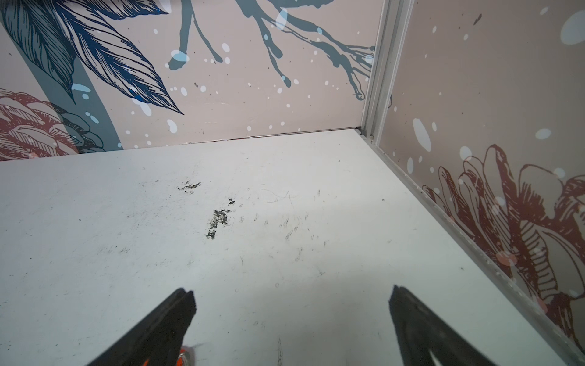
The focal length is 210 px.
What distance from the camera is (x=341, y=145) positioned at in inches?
16.55

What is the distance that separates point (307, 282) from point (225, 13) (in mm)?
428

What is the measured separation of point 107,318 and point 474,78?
0.475 m

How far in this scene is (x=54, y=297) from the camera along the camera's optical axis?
0.201m

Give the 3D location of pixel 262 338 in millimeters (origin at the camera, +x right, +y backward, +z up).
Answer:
(-25, -174, -126)

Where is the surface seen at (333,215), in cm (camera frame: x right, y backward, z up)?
(5.7, -27.8, -4.5)

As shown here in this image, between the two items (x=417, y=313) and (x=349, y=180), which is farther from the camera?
(x=349, y=180)

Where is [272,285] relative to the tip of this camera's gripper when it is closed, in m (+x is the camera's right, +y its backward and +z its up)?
(-0.019, -0.113, -0.050)

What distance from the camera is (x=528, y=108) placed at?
0.213m

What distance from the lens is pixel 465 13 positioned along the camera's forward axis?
26.6cm

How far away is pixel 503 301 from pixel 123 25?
62.6 cm

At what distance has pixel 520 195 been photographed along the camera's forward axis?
229 millimetres

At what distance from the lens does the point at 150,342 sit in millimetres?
68

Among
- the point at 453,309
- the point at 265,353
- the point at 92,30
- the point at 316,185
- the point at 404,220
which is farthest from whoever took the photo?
the point at 92,30

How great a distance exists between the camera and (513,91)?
22.4cm

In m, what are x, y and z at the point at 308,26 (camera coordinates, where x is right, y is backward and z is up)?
(0.032, -0.392, 0.274)

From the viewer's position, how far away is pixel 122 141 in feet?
1.471

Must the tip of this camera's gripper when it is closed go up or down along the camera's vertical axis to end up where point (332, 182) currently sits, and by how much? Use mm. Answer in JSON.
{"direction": "up", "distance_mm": 46}

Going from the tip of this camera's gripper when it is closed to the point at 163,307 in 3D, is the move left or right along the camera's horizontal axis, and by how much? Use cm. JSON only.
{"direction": "left", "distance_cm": 4.8}

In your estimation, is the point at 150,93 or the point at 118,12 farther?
the point at 150,93

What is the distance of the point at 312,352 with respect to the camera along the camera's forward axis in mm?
167

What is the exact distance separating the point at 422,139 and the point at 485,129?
0.361 feet

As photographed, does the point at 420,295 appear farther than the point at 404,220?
No

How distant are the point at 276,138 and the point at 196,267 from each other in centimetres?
29.4

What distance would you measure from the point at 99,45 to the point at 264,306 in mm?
487

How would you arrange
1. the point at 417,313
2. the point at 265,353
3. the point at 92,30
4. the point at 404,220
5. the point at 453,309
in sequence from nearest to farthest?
the point at 417,313 → the point at 265,353 → the point at 453,309 → the point at 404,220 → the point at 92,30

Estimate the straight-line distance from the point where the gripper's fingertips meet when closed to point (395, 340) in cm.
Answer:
13.9
